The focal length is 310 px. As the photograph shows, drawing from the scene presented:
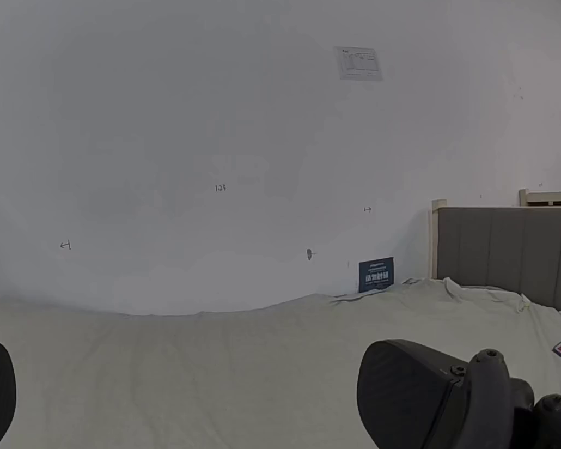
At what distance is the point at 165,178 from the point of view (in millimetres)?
1094

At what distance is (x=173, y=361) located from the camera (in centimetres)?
69.7

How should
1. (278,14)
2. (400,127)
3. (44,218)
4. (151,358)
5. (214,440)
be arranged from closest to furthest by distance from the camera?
(214,440) → (151,358) → (44,218) → (278,14) → (400,127)

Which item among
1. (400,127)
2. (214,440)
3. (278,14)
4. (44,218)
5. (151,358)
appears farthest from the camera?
(400,127)

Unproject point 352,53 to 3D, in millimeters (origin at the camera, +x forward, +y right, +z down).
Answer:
(1252, 367, -743)

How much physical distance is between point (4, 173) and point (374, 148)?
63.54 inches

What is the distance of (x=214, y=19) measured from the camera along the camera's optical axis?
1.09 m

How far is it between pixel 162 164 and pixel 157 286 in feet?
1.55

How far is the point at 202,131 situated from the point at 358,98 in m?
0.69

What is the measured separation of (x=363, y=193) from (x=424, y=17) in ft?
3.50

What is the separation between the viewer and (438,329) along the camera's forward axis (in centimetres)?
80.0

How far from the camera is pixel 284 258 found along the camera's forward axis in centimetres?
121.9

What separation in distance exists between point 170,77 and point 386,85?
0.96 m

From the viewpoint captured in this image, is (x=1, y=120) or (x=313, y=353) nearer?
(x=313, y=353)

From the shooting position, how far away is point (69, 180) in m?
1.00

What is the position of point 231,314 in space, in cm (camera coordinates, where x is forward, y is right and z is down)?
(107.6, -16.4, 32.3)

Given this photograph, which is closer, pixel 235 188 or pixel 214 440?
pixel 214 440

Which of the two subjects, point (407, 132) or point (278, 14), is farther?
point (407, 132)

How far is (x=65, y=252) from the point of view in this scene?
1.01 meters

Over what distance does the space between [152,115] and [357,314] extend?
40.90 inches

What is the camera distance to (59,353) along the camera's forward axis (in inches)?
24.79

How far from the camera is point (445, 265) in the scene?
3.992 ft

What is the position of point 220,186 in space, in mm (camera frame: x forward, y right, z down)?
(1145, -225, -145)
